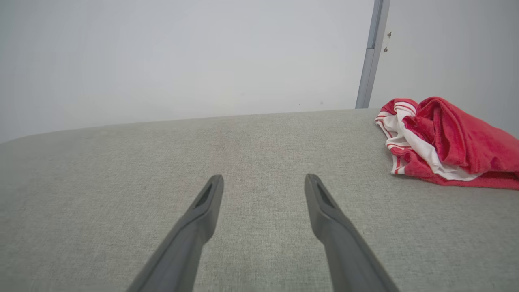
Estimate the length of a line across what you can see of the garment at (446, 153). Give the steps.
Real span ≈ 9.5 cm
Endpoints: (444, 185), (450, 103)
Span in the image = sqrt((450 - 444)^2 + (185 - 103)^2) = 82 px
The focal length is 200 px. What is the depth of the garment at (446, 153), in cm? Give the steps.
Distance = focal length * real span / span in the image = 200 * 9.5 / 82 = 23.2 cm
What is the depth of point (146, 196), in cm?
23.6
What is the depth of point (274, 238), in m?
0.186
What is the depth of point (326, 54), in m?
0.526
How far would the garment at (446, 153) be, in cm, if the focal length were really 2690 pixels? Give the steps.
Distance = focal length * real span / span in the image = 2690 * 9.5 / 82 = 311.6 cm
